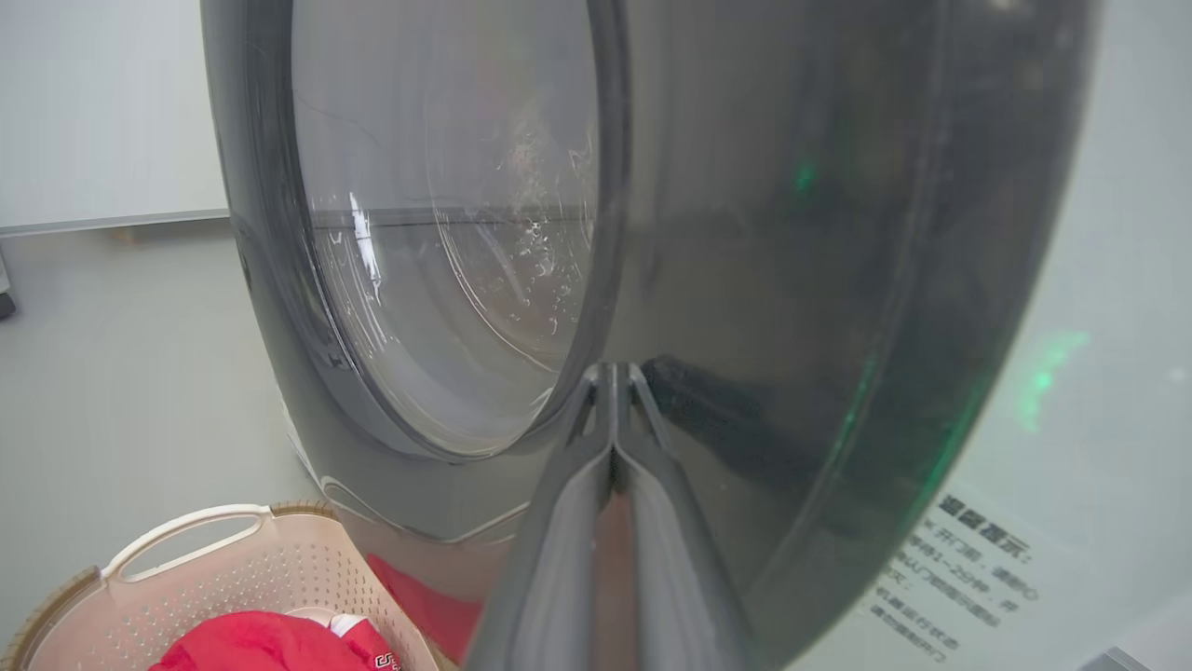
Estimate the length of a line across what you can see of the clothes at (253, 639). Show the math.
Real size ≈ 15.6 cm
Edge pixels: (178, 639), (386, 639)
Size in pixels = 386 − 178 = 208 px
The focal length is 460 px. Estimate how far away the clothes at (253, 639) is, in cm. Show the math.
Depth = focal length × real size / size in pixels = 460 × 15.6 / 208 = 34.5 cm
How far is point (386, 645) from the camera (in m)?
0.36
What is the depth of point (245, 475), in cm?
55.7
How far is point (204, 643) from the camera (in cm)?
33.4
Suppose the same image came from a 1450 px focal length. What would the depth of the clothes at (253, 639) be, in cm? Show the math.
Depth = focal length × real size / size in pixels = 1450 × 15.6 / 208 = 108.8 cm
